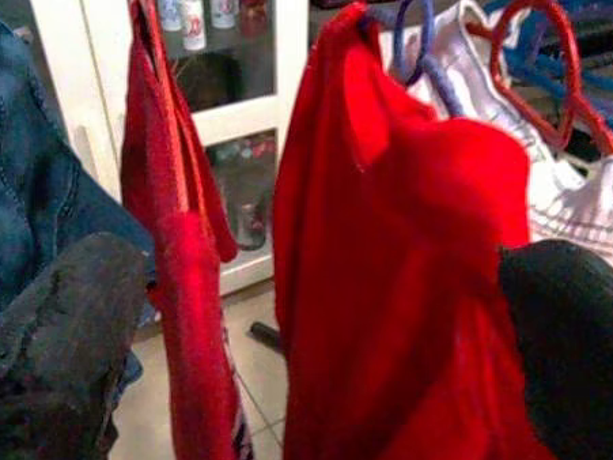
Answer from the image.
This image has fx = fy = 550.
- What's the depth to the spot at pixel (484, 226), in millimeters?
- ~182 mm
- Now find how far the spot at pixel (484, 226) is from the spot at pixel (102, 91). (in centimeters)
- ~74.0 cm
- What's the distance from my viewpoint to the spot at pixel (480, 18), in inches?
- ~11.3 in
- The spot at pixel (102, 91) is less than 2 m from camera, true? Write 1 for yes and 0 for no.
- 1
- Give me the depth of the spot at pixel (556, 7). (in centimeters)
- ~23.0 cm
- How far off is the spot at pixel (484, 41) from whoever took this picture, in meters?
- ~0.289 m
